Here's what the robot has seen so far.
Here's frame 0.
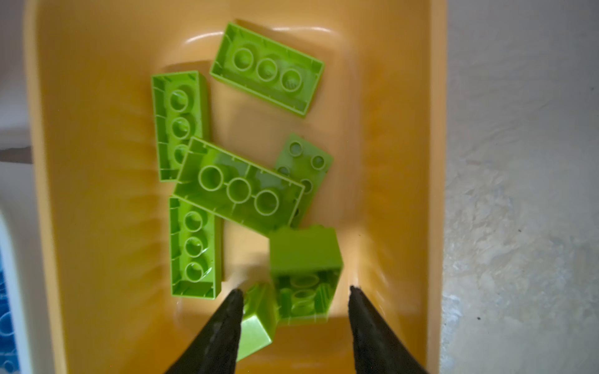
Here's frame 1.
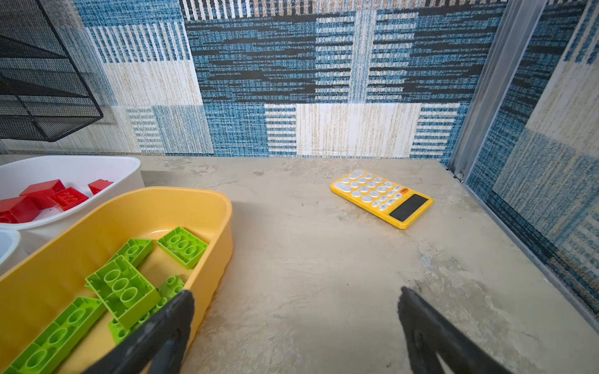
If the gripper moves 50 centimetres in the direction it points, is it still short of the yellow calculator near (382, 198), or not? no
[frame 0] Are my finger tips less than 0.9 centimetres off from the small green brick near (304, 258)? no
